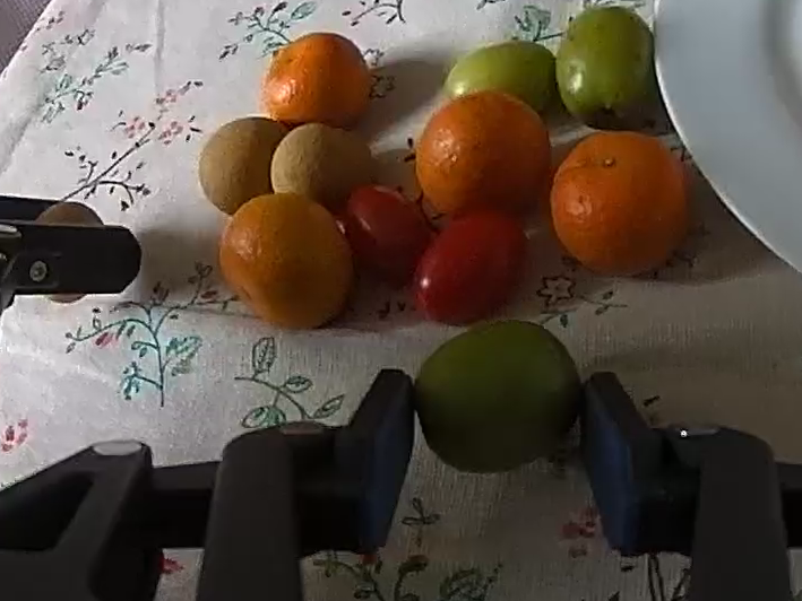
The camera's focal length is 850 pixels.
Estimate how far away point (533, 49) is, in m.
0.227
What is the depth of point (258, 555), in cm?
6.9
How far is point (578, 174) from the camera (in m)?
0.187
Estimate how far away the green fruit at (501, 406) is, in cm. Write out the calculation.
Real size ~ 2.5 cm
Edges: (475, 326), (521, 465)
Apparent size = sqrt((521 - 475)**2 + (465 - 326)**2) = 146 px
Depth = focal length * real size / apparent size = 850 * 2.5 / 146 = 14.6 cm
